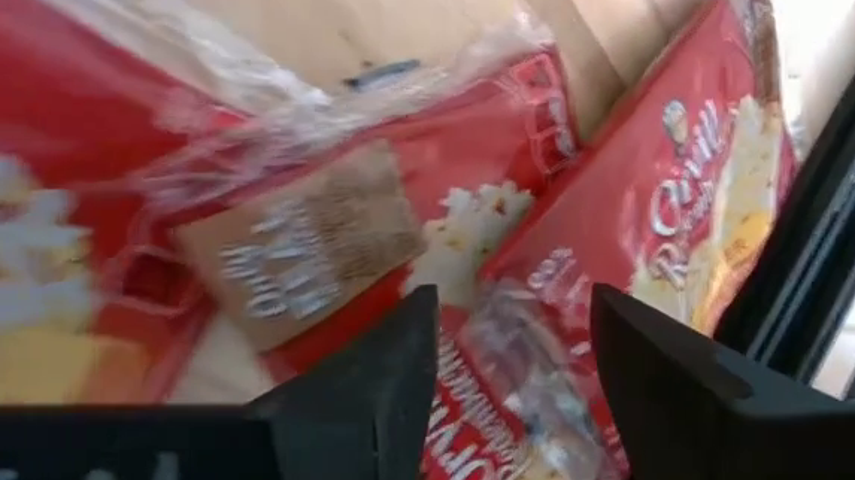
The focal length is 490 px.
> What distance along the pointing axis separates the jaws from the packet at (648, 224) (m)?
About 0.034 meters
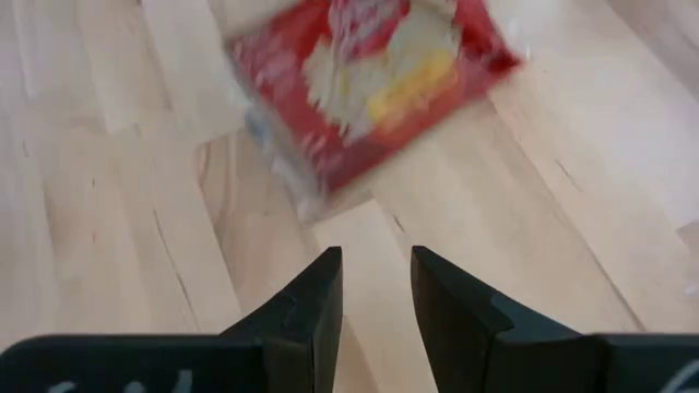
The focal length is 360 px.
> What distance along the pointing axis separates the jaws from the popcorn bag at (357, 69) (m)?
About 0.136 meters
